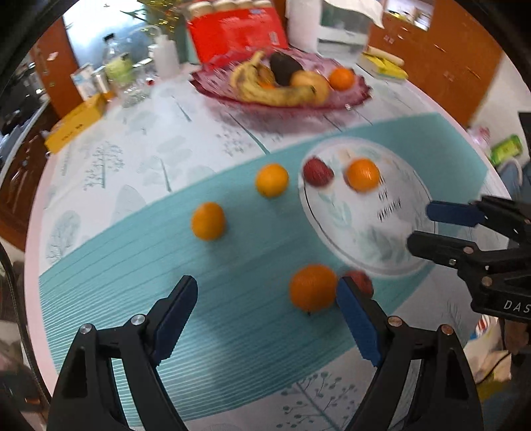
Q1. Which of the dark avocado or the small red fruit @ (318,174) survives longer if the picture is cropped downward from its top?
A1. the small red fruit

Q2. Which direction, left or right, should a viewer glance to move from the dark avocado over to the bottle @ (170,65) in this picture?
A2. left

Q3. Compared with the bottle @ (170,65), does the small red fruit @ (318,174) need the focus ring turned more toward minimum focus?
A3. yes

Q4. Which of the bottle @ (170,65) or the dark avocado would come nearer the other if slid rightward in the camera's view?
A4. the bottle

